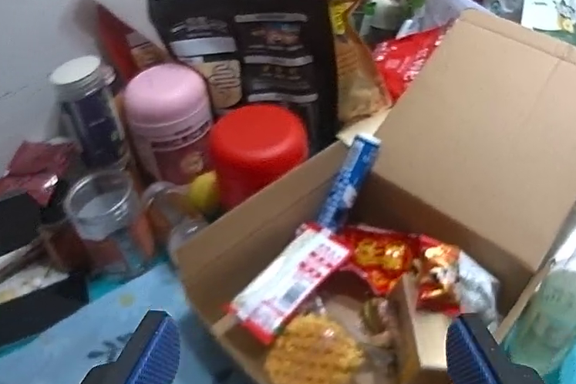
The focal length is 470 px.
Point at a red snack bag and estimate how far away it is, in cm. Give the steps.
Position in the image: (385, 254)
Opposite edges: (354, 272), (389, 230)
Apparent size = √((389 - 354)² + (272 - 230)²) = 55 px
Physical size ≈ 6.2 cm
Depth = focal length · physical size / apparent size = 470 · 6.2 / 55 = 53.0 cm
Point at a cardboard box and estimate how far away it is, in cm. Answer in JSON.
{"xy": [492, 146], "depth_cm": 46.6}
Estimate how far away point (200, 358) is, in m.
0.450
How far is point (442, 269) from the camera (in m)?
0.392
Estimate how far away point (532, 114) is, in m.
0.461
